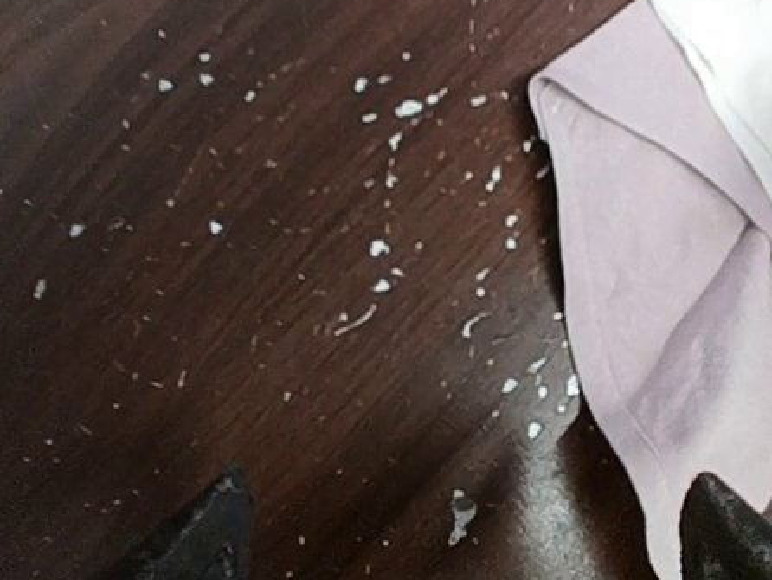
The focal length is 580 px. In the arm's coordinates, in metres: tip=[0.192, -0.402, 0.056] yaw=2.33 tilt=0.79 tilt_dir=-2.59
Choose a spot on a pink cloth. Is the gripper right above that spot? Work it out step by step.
Pink cloth: pixel (722, 360)
Going straight down, the gripper lands at: (432, 480)
Error right in the picture ≈ 0.084 m
Error up in the picture ≈ 0.028 m
Picture right, in the arm's axes = (cos(yaw), sin(yaw)) = (cos(2.33), sin(2.33)) = (-0.688, 0.725)
Picture up, in the arm's axes = (-sin(yaw), cos(yaw)) = (-0.725, -0.688)
Move = error right × picture right + error up × picture up = 0.084 × (-0.688, 0.725) + 0.028 × (-0.725, -0.688) = (-0.078, 0.042) m
Target = tip + move = (0.192, -0.402) + (-0.078, 0.042) = (0.114, -0.360) m
Distance to move = √((-0.078)² + 0.042²) = 0.089 m
Lined up (within 0.02 m)? 0.089 ≥ 0.02, so no
